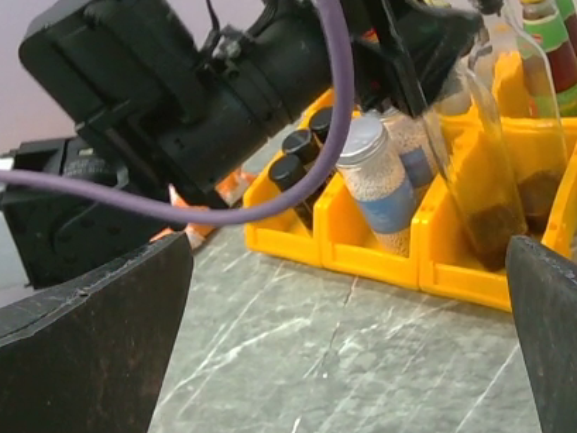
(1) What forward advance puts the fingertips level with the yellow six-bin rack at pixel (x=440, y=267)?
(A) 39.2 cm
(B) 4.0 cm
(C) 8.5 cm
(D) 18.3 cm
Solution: D
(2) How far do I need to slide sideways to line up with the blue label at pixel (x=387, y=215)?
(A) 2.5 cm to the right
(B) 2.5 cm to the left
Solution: A
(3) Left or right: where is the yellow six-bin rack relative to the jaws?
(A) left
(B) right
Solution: B
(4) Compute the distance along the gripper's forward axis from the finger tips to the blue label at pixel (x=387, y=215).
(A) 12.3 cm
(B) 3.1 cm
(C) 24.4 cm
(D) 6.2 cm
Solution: C
